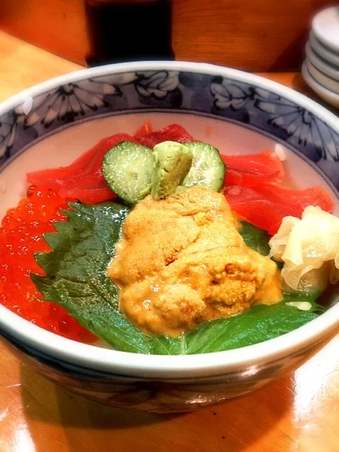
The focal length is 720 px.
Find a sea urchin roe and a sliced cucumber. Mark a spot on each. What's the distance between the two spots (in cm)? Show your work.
Sea urchin roe: pixel (187, 264), depth ≈ 26.6 cm
Sliced cucumber: pixel (129, 171), depth ≈ 32.1 cm
Offset across the image ≈ 4.6 cm
Depth offset = 32.1 - 26.6 = 5.5 cm
Total distance = √(offset across the image² + depth offset²) = √(4.6² + 5.5²) = 7.2 cm
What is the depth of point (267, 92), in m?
0.32
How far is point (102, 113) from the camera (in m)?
0.33
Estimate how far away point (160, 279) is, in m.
0.27
